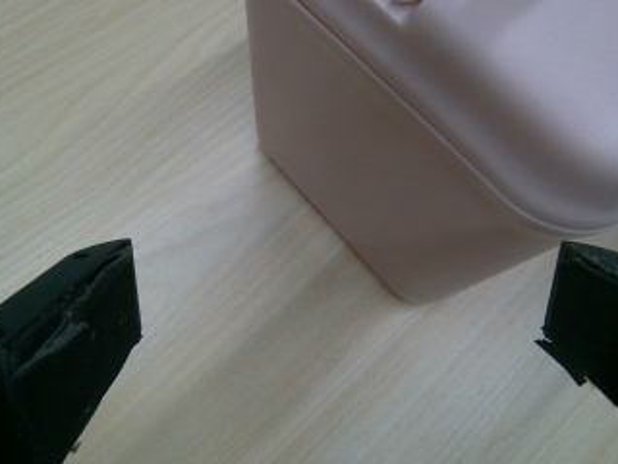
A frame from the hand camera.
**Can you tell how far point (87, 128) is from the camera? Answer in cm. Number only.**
25.1

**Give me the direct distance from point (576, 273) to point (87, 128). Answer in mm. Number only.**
262

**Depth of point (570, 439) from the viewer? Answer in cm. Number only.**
21.2

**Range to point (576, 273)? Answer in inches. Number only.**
3.2

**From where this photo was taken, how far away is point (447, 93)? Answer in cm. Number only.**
10.7

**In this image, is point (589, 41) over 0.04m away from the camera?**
Yes

